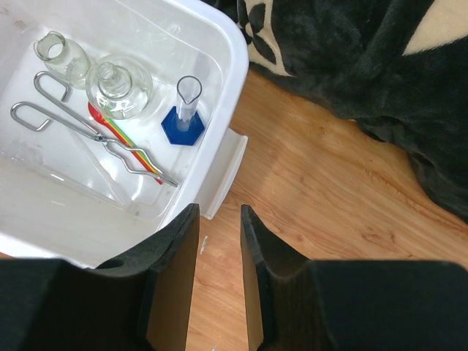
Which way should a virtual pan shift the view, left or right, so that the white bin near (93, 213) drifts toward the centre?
left

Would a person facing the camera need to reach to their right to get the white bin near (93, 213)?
yes

